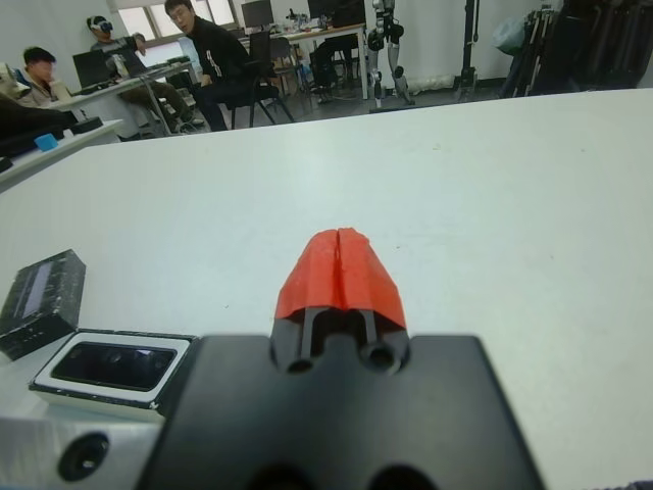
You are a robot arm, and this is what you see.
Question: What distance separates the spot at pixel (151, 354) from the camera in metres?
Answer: 0.188

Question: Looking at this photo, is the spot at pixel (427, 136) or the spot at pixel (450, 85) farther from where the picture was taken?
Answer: spot at pixel (450, 85)

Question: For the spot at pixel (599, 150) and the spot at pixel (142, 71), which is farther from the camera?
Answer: spot at pixel (142, 71)

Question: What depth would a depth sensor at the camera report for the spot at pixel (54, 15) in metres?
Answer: 2.115

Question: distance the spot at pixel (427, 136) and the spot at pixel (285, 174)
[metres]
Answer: 0.211

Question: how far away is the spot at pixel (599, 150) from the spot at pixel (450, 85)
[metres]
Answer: 2.508

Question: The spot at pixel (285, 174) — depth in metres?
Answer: 0.421

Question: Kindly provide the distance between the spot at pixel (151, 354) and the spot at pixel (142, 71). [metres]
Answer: 2.560

